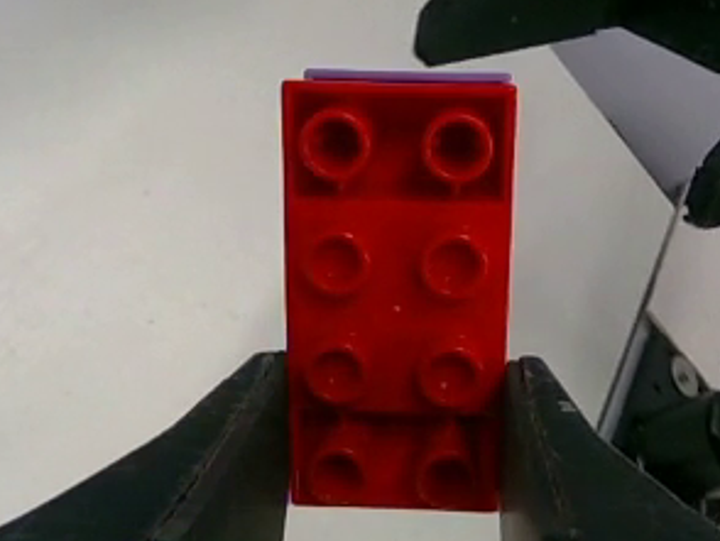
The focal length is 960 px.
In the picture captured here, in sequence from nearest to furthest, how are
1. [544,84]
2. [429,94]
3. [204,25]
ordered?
[429,94], [204,25], [544,84]

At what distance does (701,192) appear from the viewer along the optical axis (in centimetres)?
16.9

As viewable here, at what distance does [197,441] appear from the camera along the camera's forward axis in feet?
0.350

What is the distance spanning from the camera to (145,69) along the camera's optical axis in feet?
1.541

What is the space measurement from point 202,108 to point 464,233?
37.8 cm

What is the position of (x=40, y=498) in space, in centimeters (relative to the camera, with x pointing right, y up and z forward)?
(-11.8, -8.4, 36.1)

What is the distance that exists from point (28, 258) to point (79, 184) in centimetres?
4.5

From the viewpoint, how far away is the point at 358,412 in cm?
13.6

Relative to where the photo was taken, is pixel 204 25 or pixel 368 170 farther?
pixel 204 25

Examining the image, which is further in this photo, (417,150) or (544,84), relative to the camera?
(544,84)

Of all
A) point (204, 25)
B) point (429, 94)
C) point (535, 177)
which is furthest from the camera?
point (535, 177)

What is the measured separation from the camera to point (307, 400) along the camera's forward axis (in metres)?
0.135

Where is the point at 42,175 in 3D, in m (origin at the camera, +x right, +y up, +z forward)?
(-0.133, 0.040, 0.413)

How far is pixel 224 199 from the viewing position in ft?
1.546

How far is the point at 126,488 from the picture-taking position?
0.094 metres

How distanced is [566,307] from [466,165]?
51.1 centimetres

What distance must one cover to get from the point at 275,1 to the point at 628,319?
32.1 centimetres

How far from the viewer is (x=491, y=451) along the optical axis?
13.5cm

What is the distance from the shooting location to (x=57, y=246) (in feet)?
1.327

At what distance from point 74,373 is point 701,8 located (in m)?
0.271

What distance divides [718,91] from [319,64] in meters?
0.359

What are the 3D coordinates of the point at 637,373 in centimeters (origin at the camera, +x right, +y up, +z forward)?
(18.6, -6.9, 62.9)
